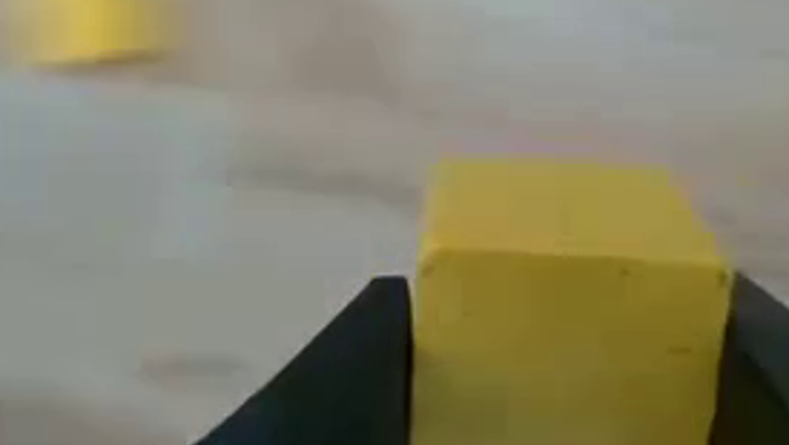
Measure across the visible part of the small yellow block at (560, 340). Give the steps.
Physical size ≈ 2.9 cm
Edges: (414, 326), (722, 357)
Apparent size = √((722 - 414)² + (357 - 326)²) = 310 px
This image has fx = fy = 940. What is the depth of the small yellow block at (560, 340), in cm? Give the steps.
Distance = focal length · physical size / apparent size = 940 · 2.9 / 310 = 8.8 cm
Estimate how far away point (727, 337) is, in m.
0.086
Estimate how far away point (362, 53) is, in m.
0.237
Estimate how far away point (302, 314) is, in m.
0.247
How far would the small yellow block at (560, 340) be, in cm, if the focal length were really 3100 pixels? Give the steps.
Distance = focal length · physical size / apparent size = 3100 · 2.9 / 310 = 29.0 cm
